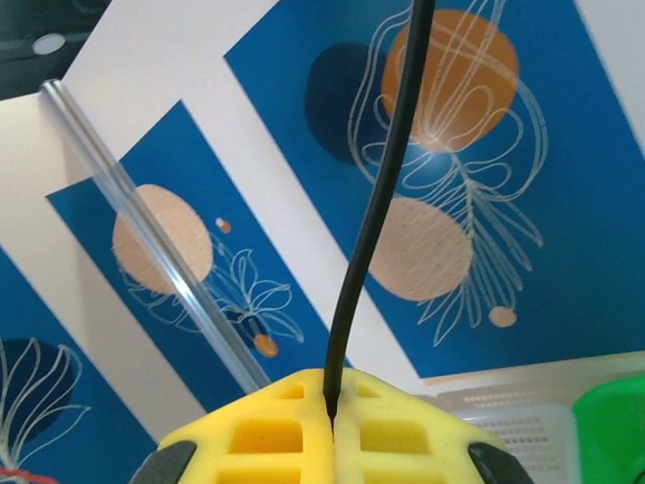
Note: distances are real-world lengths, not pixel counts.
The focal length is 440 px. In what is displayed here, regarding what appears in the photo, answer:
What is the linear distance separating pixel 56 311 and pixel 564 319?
80.8cm

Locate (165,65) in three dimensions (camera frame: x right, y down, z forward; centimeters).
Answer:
(-25.6, -28.9, 71.1)

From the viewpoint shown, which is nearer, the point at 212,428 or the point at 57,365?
the point at 212,428

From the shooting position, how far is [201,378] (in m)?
0.92

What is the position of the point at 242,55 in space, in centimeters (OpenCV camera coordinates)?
(-11.6, -27.1, 63.2)

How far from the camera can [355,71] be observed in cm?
56.1

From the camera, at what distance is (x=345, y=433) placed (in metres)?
0.07

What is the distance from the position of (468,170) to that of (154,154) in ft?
1.89

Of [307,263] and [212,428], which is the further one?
[307,263]

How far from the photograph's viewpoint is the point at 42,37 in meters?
3.14

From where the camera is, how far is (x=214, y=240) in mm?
856

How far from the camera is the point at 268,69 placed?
2.041 ft

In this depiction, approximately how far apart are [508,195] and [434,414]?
51.7 cm

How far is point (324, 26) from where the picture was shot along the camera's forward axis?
55.3 centimetres

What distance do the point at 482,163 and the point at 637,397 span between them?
35.6cm

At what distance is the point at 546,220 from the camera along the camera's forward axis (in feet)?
1.74

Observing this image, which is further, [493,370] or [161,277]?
[161,277]
